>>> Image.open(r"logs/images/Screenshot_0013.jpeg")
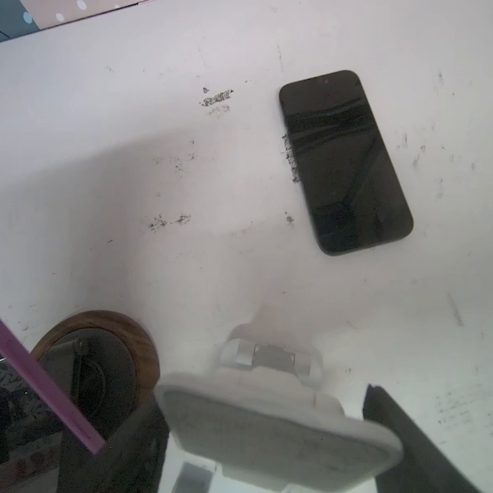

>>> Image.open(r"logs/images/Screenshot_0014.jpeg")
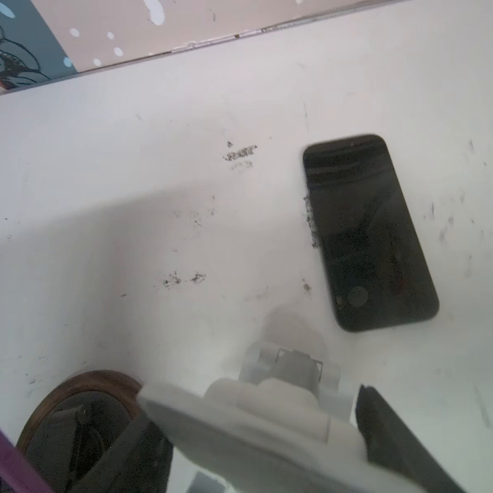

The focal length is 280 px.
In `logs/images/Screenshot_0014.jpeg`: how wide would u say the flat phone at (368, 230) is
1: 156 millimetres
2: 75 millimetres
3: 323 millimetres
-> 2
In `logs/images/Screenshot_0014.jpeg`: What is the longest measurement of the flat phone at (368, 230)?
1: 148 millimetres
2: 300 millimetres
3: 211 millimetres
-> 1
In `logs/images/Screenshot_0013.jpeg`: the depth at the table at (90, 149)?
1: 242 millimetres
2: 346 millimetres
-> 1
